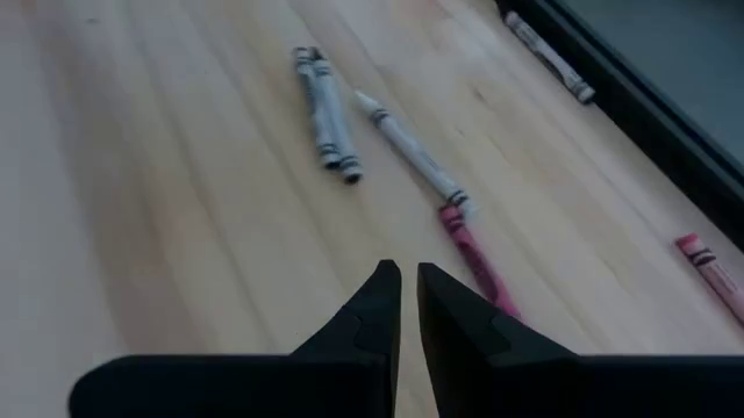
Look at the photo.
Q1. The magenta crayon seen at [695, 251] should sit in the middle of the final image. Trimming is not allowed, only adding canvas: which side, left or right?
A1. right

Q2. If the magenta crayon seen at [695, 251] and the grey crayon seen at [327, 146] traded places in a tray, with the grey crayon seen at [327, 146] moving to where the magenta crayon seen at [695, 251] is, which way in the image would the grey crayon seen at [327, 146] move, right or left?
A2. right

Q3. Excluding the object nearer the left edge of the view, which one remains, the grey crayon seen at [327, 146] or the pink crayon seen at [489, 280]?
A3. the pink crayon

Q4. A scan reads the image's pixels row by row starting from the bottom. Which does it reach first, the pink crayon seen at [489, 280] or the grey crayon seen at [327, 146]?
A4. the pink crayon

